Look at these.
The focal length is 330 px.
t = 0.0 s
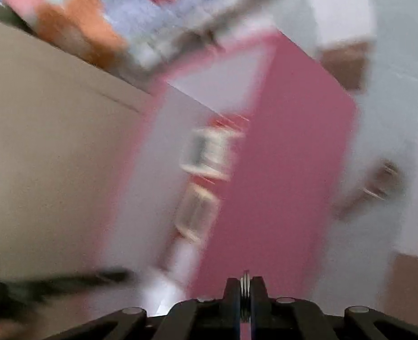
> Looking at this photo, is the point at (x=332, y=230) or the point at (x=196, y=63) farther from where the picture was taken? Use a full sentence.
Comparing the point at (x=332, y=230) with the point at (x=196, y=63), the object at greater depth is the point at (x=196, y=63).
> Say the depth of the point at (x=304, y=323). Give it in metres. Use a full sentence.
The point at (x=304, y=323) lies at roughly 0.076 m from the camera.
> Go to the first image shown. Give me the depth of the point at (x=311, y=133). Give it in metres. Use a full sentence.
Looking through the camera, the point at (x=311, y=133) is about 0.236 m away.
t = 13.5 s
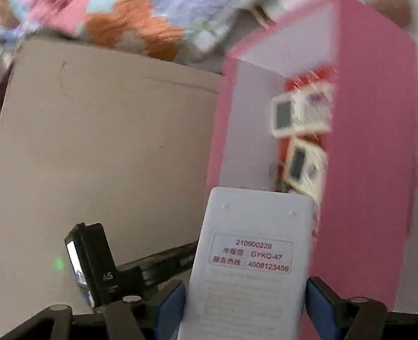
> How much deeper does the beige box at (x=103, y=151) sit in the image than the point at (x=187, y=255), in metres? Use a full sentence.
With the point at (x=187, y=255) set to zero depth, the beige box at (x=103, y=151) sits at 0.110 m.
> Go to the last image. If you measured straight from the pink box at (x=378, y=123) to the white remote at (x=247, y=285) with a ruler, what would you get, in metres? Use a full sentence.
distance from the pink box at (x=378, y=123) to the white remote at (x=247, y=285) is roughly 0.176 m
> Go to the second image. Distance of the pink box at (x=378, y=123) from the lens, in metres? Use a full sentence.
The pink box at (x=378, y=123) lies at roughly 0.232 m from the camera.
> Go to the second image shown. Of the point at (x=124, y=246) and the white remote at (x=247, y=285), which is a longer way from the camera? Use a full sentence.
Looking at the point at (x=124, y=246) and the white remote at (x=247, y=285), the one further back is the point at (x=124, y=246).
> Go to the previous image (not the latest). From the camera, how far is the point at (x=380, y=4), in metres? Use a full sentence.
The point at (x=380, y=4) lies at roughly 0.275 m from the camera.
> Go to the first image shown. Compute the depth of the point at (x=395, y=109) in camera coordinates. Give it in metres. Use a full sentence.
The camera depth at the point at (x=395, y=109) is 0.239 m.
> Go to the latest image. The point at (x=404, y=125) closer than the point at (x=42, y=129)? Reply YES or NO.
YES
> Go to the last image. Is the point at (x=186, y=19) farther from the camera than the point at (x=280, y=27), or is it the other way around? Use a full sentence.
From the camera's viewpoint, the farther of the point at (x=186, y=19) and the point at (x=280, y=27) is the point at (x=186, y=19).
